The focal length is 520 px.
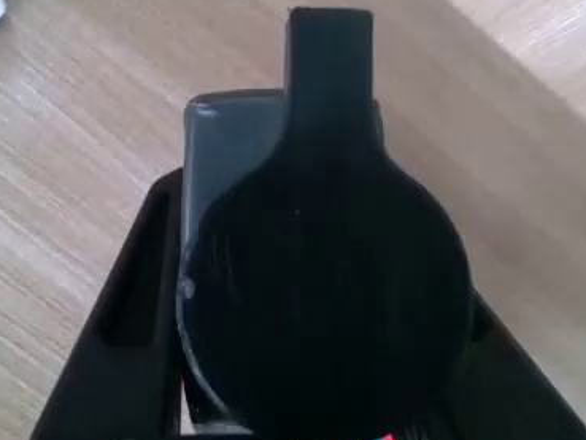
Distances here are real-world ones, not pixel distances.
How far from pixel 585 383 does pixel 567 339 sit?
0.033 metres

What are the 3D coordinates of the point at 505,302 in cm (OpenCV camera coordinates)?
(14.9, 5.9, 39.3)

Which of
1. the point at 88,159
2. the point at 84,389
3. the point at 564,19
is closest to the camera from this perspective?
the point at 84,389

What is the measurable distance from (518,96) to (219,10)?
0.806ft

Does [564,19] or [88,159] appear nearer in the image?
[88,159]

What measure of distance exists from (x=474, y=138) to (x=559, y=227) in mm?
95

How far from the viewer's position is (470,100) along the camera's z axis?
0.417 meters

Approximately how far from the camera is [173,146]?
0.321 m

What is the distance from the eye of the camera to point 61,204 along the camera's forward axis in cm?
28.8

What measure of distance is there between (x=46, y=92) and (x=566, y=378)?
1.325ft

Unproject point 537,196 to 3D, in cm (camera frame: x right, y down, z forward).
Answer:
(18.4, -1.8, 42.4)

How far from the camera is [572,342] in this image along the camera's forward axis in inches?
16.09

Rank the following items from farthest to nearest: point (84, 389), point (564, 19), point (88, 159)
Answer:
point (564, 19) → point (88, 159) → point (84, 389)

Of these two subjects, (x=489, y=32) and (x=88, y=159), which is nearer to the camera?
(x=88, y=159)

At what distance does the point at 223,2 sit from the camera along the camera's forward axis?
352 mm

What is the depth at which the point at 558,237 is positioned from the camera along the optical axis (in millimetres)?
423

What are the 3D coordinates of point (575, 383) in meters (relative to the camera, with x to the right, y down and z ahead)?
(0.200, 0.117, 0.403)

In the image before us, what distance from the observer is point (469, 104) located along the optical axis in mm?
416

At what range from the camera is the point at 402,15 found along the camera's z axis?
0.408 m

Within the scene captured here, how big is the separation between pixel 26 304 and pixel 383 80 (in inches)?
11.20

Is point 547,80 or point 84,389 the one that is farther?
point 547,80

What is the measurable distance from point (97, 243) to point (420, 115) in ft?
0.814

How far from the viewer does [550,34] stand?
403mm
